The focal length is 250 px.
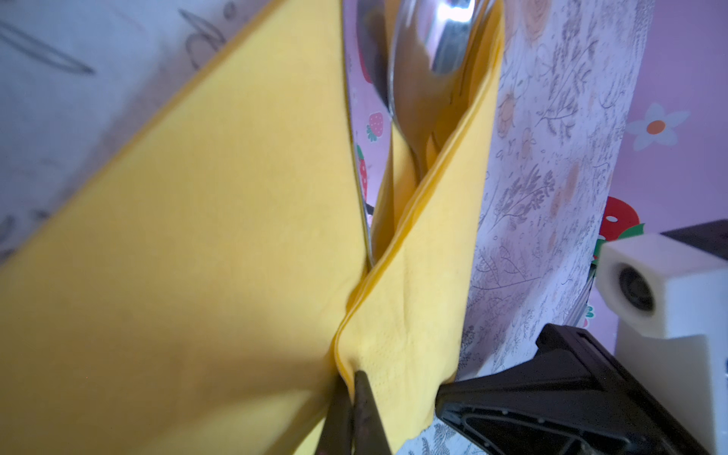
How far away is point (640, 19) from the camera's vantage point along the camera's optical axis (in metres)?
0.273

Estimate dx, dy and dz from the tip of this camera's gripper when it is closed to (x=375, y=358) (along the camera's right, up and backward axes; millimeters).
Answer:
(9, 9, -2)

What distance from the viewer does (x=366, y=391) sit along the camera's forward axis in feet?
0.266

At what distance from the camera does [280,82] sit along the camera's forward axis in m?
0.056

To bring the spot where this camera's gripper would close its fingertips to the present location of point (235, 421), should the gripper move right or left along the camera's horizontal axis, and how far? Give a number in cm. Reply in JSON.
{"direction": "left", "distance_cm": 3.1}

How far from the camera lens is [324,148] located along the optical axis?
6.6cm

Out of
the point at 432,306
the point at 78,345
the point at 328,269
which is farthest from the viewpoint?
the point at 432,306

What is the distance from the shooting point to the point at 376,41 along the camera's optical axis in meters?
0.068

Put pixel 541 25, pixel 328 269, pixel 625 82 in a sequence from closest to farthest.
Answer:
pixel 328 269 < pixel 541 25 < pixel 625 82

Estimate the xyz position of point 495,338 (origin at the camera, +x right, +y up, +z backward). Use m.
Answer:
(0.113, -0.075, -0.203)

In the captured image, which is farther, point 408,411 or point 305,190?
point 408,411

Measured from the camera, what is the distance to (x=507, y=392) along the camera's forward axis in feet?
0.446

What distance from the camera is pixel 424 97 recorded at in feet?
0.269

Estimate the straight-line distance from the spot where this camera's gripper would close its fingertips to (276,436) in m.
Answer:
0.028

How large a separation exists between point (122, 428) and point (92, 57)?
6.5cm

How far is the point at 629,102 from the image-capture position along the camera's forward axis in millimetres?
345

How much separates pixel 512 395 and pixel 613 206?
519mm

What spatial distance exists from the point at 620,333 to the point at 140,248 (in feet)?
0.695

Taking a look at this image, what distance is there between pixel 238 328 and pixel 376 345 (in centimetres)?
5.1

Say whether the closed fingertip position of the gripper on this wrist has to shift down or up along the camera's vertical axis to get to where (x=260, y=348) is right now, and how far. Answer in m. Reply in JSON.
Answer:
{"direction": "up", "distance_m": 0.024}

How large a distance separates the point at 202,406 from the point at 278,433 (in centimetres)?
2.9

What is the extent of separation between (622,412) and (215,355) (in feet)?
0.574

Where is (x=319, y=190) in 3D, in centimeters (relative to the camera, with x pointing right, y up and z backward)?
(-0.9, 1.2, -6.8)

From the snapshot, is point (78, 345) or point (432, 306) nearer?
point (78, 345)

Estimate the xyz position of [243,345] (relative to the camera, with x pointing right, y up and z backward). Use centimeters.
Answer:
(-2.8, -2.5, -6.5)

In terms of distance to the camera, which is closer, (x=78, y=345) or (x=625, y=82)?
(x=78, y=345)

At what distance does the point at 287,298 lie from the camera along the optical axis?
7.0 centimetres
